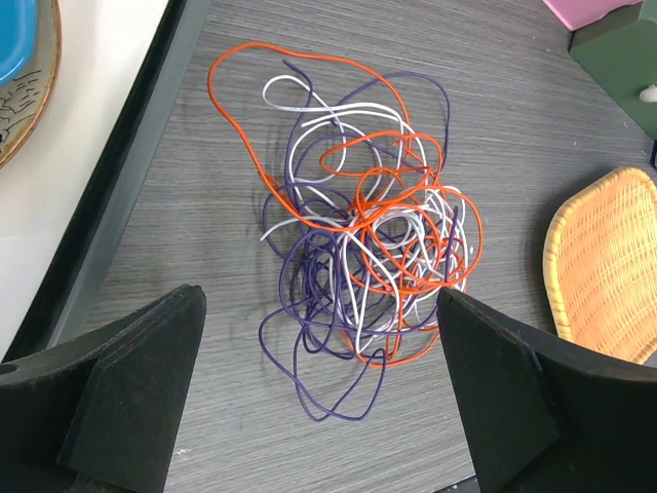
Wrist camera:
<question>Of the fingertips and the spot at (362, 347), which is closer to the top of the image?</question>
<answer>The fingertips</answer>
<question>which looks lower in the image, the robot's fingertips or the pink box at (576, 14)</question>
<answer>The robot's fingertips</answer>
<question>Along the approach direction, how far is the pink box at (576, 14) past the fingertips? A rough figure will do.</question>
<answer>Roughly 12 inches</answer>
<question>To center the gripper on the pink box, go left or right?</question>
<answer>Right</answer>
